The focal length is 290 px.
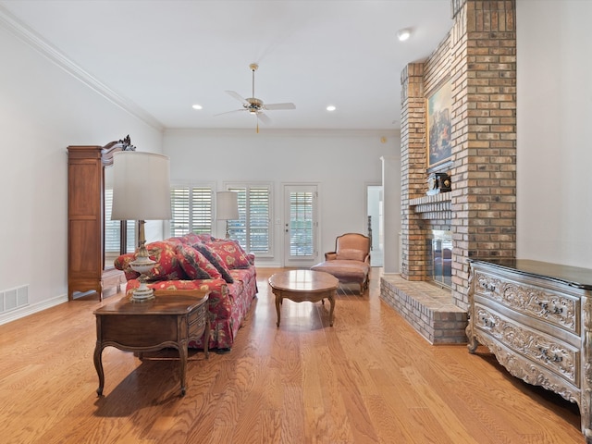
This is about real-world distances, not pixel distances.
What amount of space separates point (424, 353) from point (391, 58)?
12.0 ft

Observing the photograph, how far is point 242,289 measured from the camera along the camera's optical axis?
3.16 metres

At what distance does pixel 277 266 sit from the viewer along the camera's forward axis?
22.9ft

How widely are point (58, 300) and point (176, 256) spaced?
8.75 ft

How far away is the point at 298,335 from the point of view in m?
2.87

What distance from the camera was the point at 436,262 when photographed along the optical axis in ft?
12.1

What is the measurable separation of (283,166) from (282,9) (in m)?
4.09

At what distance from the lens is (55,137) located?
3889 mm

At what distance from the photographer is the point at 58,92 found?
12.9 ft

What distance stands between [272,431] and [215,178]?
20.1 feet

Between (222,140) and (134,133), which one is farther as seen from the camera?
(222,140)

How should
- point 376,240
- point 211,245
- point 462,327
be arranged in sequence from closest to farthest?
1. point 462,327
2. point 211,245
3. point 376,240

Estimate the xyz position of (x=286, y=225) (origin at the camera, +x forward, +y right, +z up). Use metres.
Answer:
(7.00, -0.24, -0.08)

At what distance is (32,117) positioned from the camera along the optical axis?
3533 millimetres

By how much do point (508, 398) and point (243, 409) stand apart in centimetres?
170

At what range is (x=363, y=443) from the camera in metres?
1.47

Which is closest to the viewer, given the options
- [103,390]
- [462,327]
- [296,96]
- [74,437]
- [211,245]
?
[74,437]

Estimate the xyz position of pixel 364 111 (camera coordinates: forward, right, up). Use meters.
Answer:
(5.86, 1.40, 2.25)

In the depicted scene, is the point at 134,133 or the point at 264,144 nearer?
the point at 134,133

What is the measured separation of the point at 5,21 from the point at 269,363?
4477mm

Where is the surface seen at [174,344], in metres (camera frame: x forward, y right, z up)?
(1.82, -0.77, -0.78)

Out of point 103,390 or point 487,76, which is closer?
point 103,390

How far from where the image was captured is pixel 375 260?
8.20 meters
